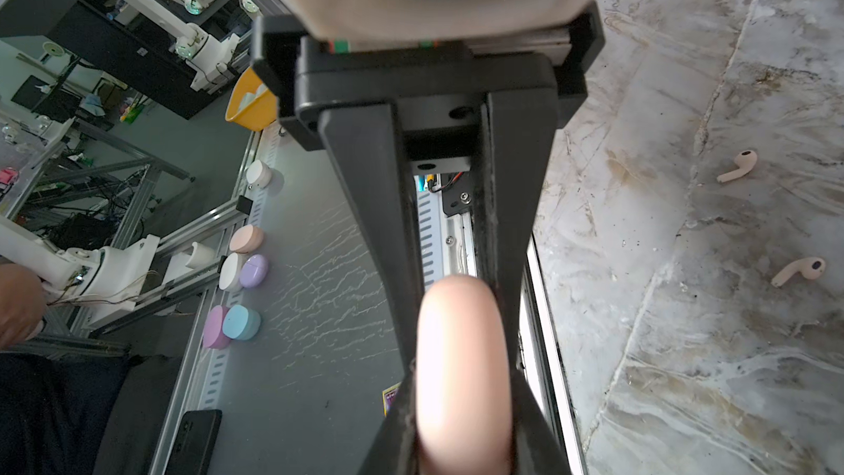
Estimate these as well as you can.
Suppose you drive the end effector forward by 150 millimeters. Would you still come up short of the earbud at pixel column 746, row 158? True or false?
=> True
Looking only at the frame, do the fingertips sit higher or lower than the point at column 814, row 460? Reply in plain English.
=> In the frame, the fingertips appear higher than the point at column 814, row 460.
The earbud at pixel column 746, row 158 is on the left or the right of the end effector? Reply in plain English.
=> Relative to the gripper, the earbud at pixel column 746, row 158 is on the right.
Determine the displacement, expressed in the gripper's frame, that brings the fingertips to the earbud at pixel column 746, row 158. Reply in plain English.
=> The hand-frame displacement from the fingertips to the earbud at pixel column 746, row 158 is 241 millimeters to the right, 26 millimeters down and 211 millimeters forward.
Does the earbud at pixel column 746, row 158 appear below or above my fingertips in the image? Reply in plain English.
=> The earbud at pixel column 746, row 158 appears above the fingertips in the image.
